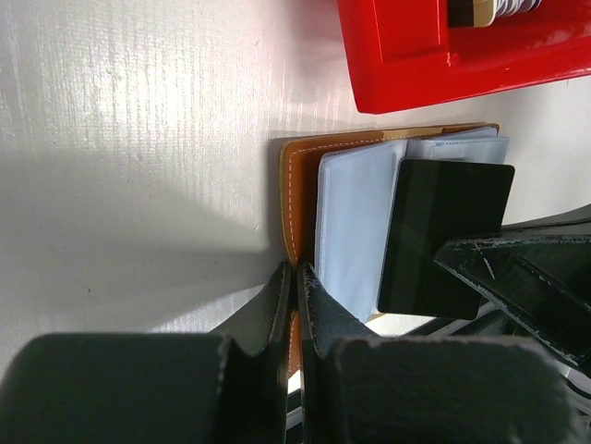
(1) How far away does the spot at pixel (x=533, y=277) sit from the point where this was shot in mm?
Solution: 168
(2) Does the camera see the spot at pixel (x=102, y=172) from a shorter distance than the spot at pixel (x=285, y=153)? Write 1 for yes and 0 for no.
Solution: 1
(3) Straight-line distance, the spot at pixel (x=155, y=229) to the spot at pixel (x=102, y=172) in mm?
Solution: 22
